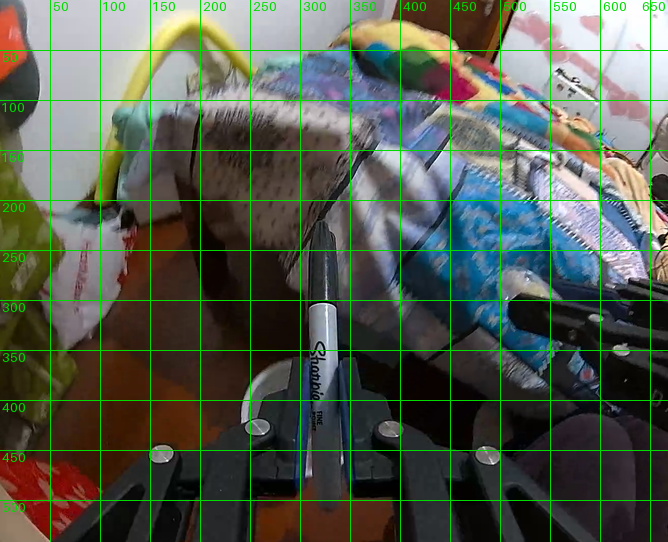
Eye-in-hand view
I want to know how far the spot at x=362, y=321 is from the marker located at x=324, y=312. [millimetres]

The distance from the spot at x=362, y=321 to the marker located at x=324, y=312 is 272 millimetres.

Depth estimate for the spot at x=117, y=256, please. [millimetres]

The range from the camera to the spot at x=117, y=256 is 640 millimetres.

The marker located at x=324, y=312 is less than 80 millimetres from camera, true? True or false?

False.

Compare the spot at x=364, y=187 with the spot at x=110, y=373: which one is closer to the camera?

Between the spot at x=110, y=373 and the spot at x=364, y=187, the nearer to the camera turns out to be the spot at x=364, y=187.

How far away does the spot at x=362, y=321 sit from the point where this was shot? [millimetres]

By my estimate, the spot at x=362, y=321 is 394 millimetres from the camera.

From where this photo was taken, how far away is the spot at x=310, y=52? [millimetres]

Relative to the camera, the spot at x=310, y=52 sits at a depth of 1572 millimetres.

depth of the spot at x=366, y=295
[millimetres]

The z-distance from the camera to the spot at x=366, y=295 is 365 millimetres.

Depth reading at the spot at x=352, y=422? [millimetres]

Relative to the camera, the spot at x=352, y=422 sits at a depth of 80 millimetres.

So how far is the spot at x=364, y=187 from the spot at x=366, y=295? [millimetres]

The 3D distance between the spot at x=364, y=187 and the spot at x=366, y=295 comes to 125 millimetres.

